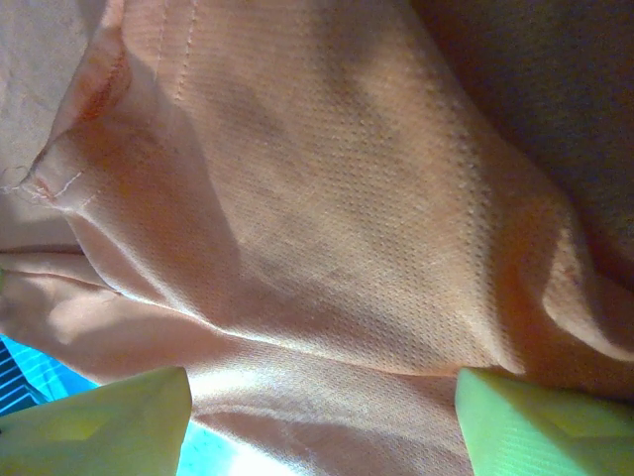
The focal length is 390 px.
Please determine how far apart the surface at 147,363 and the surface at 539,226 are. (in cm) Answer in JSON. Answer: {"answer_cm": 16.8}
Give the depth of the surface at 318,51 relative to the camera. (in cm) Answer in JSON. Answer: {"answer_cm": 7.3}
Which is farther away in this picture, the surface at 458,47 or the surface at 147,363? Answer in JSON. Answer: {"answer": "surface at 147,363"}
Estimate the distance from the camera to the surface at 137,273. (in cm) Answer in JSON. Answer: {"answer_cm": 13.5}
The surface at 539,226 — depth, in cm? Answer in JSON. Answer: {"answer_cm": 6.5}
Using depth, how far is the surface at 513,273 from the surface at 137,273, in cm? Answer in JSON. Answer: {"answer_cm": 11.8}
